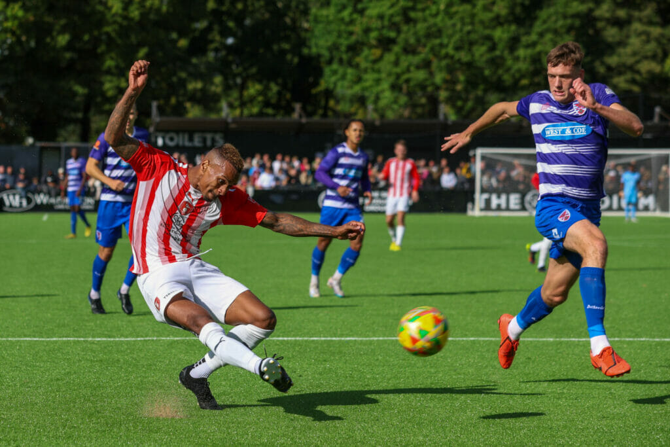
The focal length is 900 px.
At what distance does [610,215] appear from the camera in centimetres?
3350

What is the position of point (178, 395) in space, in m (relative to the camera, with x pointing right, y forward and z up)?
(-1.04, 5.93, -1.14)

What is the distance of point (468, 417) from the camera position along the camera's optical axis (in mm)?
5426

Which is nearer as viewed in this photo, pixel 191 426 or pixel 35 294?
pixel 191 426

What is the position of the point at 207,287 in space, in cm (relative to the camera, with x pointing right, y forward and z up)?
(-80, 562, -40)

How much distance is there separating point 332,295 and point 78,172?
507 inches

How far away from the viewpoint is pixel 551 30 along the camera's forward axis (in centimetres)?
4731

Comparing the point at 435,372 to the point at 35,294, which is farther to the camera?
the point at 35,294

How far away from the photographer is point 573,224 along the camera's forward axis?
19.5ft

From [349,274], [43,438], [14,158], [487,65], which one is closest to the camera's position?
[43,438]

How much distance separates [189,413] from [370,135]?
32456mm

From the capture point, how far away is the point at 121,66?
4581 centimetres

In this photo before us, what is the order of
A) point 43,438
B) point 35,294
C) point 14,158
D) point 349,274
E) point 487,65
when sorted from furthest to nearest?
point 487,65 > point 14,158 > point 349,274 > point 35,294 > point 43,438

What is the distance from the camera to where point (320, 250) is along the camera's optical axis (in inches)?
444

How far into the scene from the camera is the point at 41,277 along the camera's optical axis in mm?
13234

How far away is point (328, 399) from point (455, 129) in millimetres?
33305

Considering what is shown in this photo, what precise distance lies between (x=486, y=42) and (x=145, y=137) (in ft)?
130

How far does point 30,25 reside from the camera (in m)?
43.1

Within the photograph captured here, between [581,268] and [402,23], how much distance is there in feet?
149

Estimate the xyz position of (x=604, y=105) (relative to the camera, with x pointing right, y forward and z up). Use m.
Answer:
(1.76, 5.85, 0.77)

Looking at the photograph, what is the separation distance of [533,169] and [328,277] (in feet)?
69.0

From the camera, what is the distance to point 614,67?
51.5 m

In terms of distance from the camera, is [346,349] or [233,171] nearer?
[233,171]
